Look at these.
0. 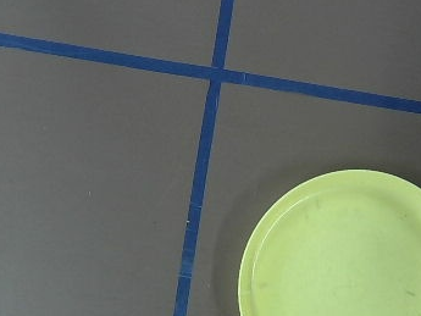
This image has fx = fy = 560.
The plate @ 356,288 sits 44.1 cm from the camera.
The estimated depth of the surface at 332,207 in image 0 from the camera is 44.4 cm.
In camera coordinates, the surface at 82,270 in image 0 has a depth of 42.9 cm.
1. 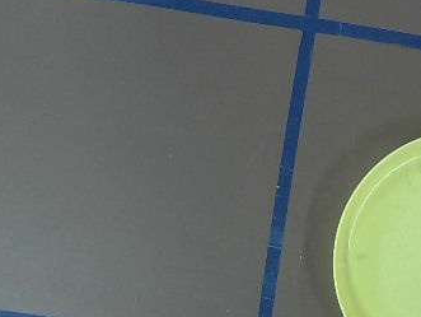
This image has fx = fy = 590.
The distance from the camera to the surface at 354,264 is 40.6 cm.
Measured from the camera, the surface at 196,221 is 42.0 cm away.
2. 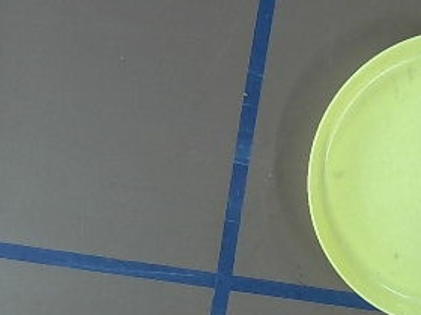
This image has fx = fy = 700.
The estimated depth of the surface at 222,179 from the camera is 43.6 cm.
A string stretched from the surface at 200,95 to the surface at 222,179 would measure 5.4 cm.
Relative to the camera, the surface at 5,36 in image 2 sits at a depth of 42.8 cm.
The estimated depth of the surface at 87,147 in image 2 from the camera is 43.4 cm.
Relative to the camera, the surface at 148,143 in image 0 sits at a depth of 44.2 cm.
